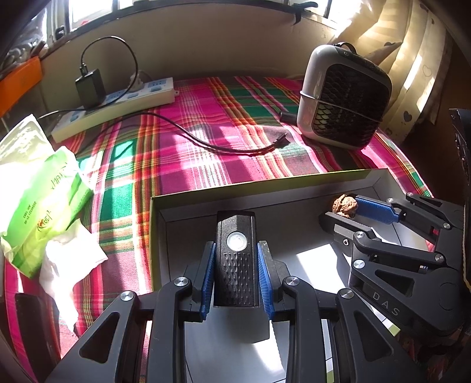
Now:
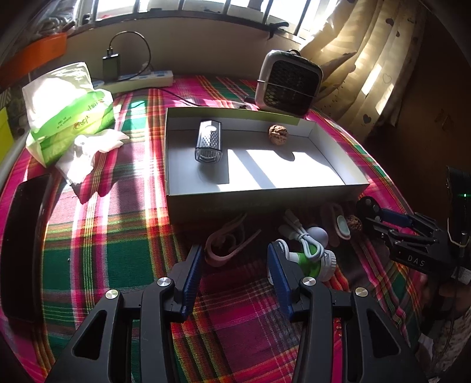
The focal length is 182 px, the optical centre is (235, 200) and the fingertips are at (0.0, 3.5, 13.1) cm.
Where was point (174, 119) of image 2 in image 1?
[171, 211]
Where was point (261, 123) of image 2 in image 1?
[315, 189]
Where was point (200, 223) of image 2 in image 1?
out of view
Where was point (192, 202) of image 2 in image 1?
out of view
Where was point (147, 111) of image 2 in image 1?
[135, 168]
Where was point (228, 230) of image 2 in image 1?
out of view
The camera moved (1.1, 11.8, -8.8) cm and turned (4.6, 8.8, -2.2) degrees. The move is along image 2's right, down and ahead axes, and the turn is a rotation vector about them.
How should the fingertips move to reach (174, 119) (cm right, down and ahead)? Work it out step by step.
Match in image 1: (171, 211)
Lens distortion: too large to triangulate
Depth ~ 20.8 cm
Right of the camera ~ -7.9 cm
Down from the camera ~ -10.4 cm
From the fingertips = (right, down, depth) - fingertips = (-7.9, -10.4, 20.8) - (0.0, 3.5, 13.1) = (-7.9, -13.9, 7.7) cm
Between the fingers? no
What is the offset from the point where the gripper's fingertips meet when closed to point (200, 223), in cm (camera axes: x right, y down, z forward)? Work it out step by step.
Match in image 1: out of view, so can't triangulate
Depth ~ 14.7 cm
Right of the camera = (x - centre x) * depth / focal length = (200 - 235) * 14.7 / 182 = -2.8 cm
Down from the camera = (y - centre y) * depth / focal length = (223 - 200) * 14.7 / 182 = 1.9 cm
From the fingertips = (right, down, depth) - fingertips = (-2.8, 1.9, 14.7) - (0.0, 3.5, 13.1) = (-2.8, -1.6, 1.6) cm
Between the fingers? no
